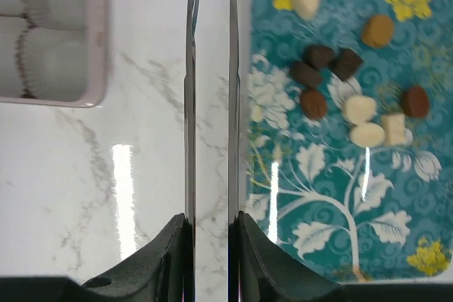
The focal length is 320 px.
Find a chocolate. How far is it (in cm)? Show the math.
Pixel: (303, 73)
Edge pixels: (291, 67), (319, 83)
Size in pixels = sqrt((319 - 291)**2 + (83 - 67)**2) = 32 px
Physical size ~ 3.4 cm
Depth = focal length * physical size / size in pixels = 320 * 3.4 / 32 = 34.0 cm
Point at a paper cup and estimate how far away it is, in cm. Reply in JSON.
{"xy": [53, 56], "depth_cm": 30.8}
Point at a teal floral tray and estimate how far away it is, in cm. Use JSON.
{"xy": [362, 215], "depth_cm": 38.4}
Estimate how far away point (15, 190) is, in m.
0.335
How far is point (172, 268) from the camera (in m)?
0.089
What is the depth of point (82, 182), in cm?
34.2
